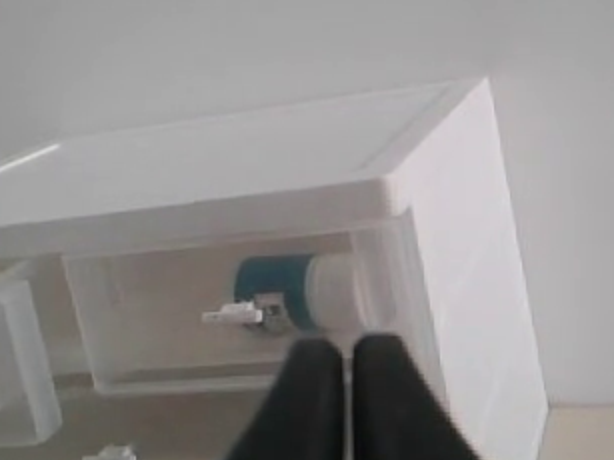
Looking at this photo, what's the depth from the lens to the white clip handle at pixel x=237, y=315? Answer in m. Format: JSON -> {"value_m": 0.472}
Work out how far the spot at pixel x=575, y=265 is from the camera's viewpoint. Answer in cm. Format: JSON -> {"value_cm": 66.0}
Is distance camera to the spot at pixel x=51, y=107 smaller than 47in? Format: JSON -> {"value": true}
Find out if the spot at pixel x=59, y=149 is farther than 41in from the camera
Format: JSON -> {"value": false}
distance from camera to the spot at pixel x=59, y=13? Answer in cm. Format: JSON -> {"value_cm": 72.1}
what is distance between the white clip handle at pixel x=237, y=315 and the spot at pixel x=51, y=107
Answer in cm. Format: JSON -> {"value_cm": 34.9}
